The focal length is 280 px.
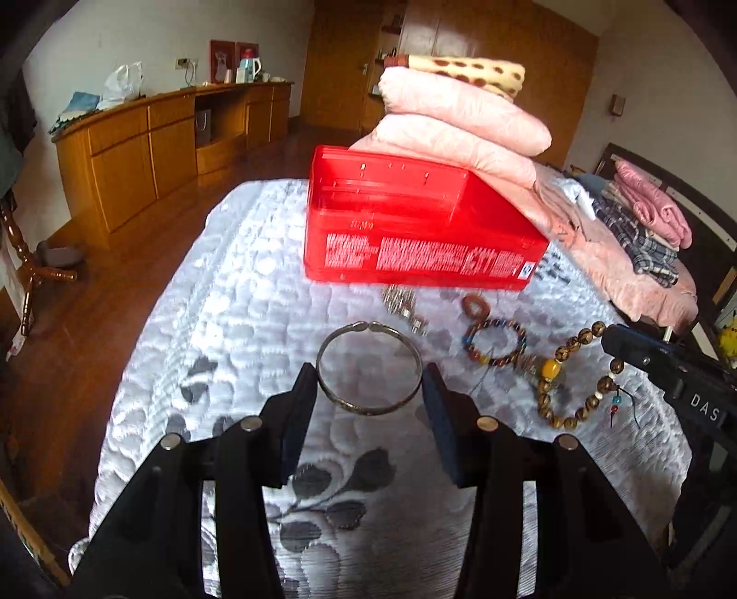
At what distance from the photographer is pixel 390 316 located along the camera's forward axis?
9.18 inches

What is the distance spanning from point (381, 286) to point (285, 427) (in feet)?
0.636

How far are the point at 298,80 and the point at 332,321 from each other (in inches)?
165.91

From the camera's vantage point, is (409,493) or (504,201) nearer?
(409,493)

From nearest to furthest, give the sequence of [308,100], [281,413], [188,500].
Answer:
[188,500], [281,413], [308,100]

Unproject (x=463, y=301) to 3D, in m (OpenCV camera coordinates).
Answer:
(0.088, -0.002, 0.259)

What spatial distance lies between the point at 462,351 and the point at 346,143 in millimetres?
3151

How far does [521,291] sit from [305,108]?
13.883 feet

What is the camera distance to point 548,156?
269.8 cm

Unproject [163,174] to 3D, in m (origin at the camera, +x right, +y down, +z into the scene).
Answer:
(-1.164, -0.722, 1.157)

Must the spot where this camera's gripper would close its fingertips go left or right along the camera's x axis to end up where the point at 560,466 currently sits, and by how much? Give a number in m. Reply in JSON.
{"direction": "right", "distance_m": 0.051}

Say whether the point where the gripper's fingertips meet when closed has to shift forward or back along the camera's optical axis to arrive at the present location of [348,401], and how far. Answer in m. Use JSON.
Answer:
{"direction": "forward", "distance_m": 0.041}

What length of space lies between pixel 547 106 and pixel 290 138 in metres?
3.104

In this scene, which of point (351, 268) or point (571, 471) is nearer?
point (571, 471)

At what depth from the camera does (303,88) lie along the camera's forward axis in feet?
10.157

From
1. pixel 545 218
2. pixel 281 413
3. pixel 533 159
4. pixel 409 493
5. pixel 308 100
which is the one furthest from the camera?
pixel 308 100

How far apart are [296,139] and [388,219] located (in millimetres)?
3106

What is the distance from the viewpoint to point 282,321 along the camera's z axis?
21.0 centimetres

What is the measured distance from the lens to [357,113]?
10.582 feet

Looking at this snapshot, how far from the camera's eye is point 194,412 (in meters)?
0.141

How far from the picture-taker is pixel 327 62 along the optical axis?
2.797 m

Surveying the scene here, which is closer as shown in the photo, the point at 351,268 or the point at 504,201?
the point at 351,268

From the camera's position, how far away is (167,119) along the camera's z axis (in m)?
0.992

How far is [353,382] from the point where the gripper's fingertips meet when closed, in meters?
0.055

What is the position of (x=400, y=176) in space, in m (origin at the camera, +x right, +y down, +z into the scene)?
(0.047, -0.196, 0.410)

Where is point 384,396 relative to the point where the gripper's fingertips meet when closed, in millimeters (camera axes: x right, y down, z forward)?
(10, 26, 48)

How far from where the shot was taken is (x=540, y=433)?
0.168 meters
